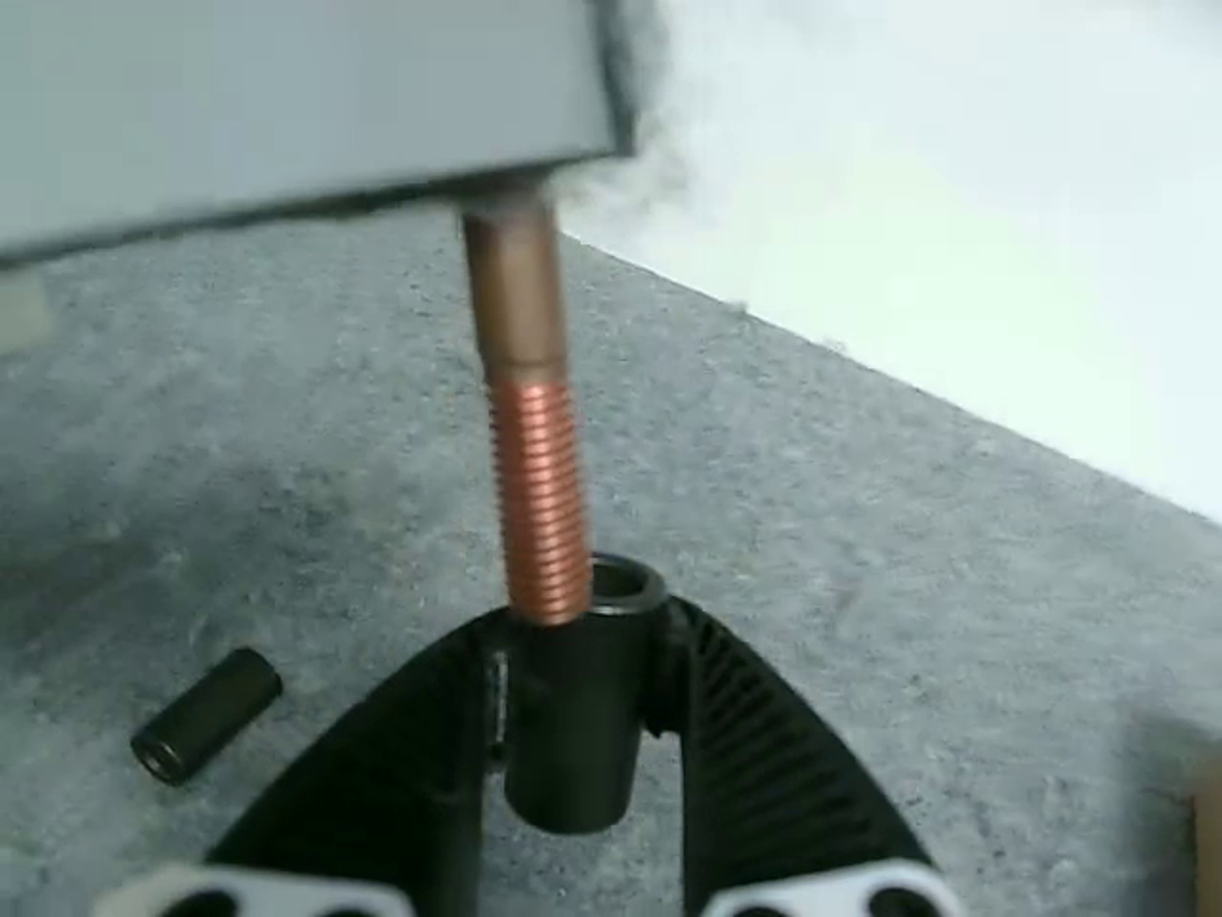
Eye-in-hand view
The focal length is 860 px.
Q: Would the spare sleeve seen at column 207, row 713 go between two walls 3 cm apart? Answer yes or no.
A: yes
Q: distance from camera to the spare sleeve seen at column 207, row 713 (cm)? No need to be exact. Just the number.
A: 22
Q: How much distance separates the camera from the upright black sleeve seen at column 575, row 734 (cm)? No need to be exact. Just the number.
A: 12
